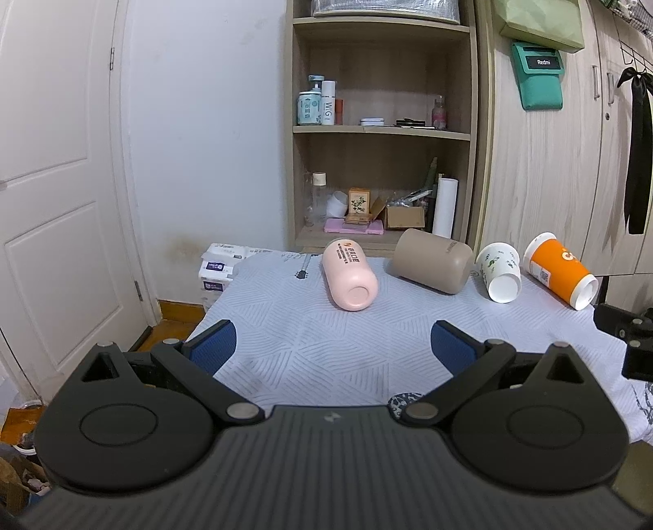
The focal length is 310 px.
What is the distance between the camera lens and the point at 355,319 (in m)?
0.37

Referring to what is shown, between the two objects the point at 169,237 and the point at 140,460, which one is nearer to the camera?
the point at 140,460

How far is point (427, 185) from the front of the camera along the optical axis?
97.4 cm

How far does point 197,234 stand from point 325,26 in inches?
38.42

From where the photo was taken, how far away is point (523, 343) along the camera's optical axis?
0.30 meters

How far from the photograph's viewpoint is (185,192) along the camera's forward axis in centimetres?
117.3

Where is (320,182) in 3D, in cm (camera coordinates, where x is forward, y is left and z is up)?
(90.4, 2.7, 21.4)

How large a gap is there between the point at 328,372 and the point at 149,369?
22.4 cm

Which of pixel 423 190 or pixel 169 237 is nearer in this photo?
pixel 423 190

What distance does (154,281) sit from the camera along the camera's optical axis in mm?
1365

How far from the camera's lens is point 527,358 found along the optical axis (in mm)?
81

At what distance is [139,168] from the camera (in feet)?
3.72

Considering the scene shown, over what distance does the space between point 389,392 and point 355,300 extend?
136 mm

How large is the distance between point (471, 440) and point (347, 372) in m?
0.25

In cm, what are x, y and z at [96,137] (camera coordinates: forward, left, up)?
(88.9, 93.3, 46.4)

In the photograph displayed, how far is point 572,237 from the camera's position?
2.223ft

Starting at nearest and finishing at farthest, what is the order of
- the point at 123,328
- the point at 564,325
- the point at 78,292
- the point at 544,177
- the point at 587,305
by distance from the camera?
the point at 564,325, the point at 587,305, the point at 544,177, the point at 78,292, the point at 123,328

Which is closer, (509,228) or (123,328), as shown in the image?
(509,228)

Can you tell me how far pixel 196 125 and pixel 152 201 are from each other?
1.340 ft

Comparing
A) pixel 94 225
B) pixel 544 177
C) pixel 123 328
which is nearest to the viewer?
pixel 544 177

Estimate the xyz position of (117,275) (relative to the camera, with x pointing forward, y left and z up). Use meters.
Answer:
(1.111, 0.937, -0.099)

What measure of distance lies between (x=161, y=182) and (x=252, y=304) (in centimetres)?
106.0

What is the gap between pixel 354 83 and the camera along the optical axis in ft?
2.96
